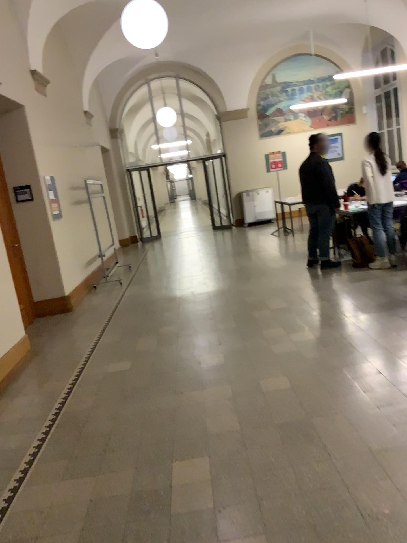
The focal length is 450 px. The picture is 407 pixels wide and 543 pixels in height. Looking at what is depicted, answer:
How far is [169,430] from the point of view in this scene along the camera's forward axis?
2.72 m

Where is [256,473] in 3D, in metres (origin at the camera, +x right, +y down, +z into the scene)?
(0.26, 1.01, 2.21)

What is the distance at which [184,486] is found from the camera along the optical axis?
2.19 m

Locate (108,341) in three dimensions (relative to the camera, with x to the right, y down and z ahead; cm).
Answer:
(-94, 76, 452)

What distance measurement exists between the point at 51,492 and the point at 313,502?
131 cm

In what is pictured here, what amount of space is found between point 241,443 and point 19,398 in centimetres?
190

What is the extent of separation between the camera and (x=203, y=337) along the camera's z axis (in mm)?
4258

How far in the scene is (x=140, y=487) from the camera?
87.9 inches

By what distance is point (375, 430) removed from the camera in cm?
240

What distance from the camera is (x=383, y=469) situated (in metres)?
2.10

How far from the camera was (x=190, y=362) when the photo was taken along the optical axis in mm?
3703

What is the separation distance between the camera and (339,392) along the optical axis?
2855mm

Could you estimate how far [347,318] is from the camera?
4.20 metres

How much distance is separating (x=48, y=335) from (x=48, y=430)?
214 cm

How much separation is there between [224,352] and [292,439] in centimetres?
143

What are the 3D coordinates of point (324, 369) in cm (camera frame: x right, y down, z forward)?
(87, 74, 322)

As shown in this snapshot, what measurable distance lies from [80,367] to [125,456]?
1.57 m
